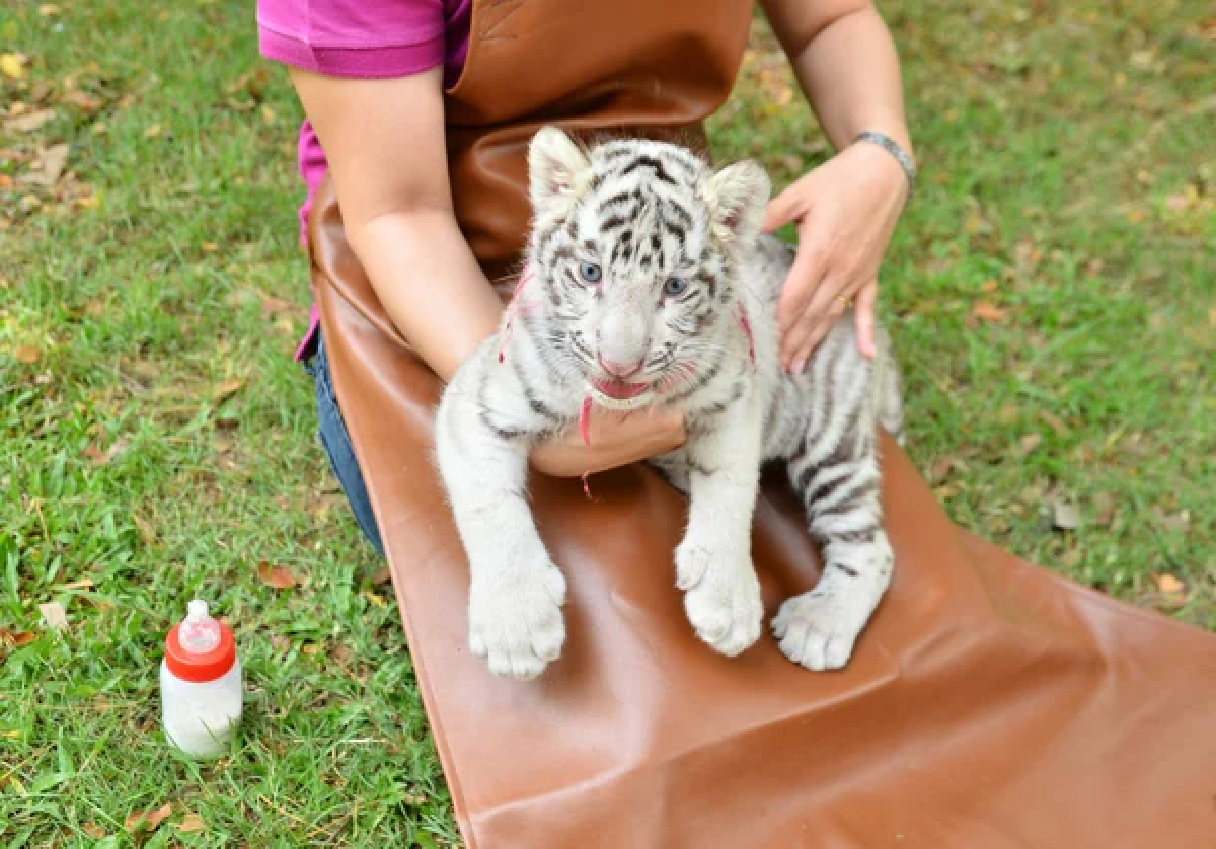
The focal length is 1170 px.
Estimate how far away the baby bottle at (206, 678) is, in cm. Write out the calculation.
Endpoints: (196, 598), (204, 759)
Physical size ≈ 32.3 cm
Apparent size = sqrt((204 - 196)^2 + (759 - 598)^2) = 161 px
Depth = focal length * physical size / apparent size = 1170 * 32.3 / 161 = 234.7 cm
